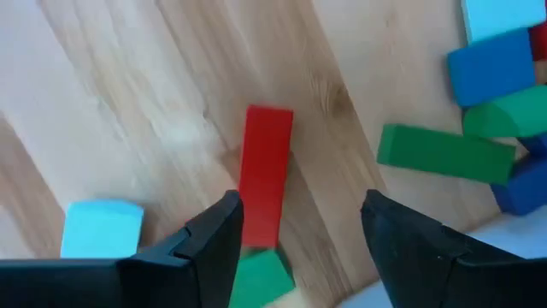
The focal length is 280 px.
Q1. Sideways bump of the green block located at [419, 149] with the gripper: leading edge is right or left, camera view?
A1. right

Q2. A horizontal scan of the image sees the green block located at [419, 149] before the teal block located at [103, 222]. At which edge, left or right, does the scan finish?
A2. left

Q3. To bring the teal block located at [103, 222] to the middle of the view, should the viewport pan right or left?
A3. left

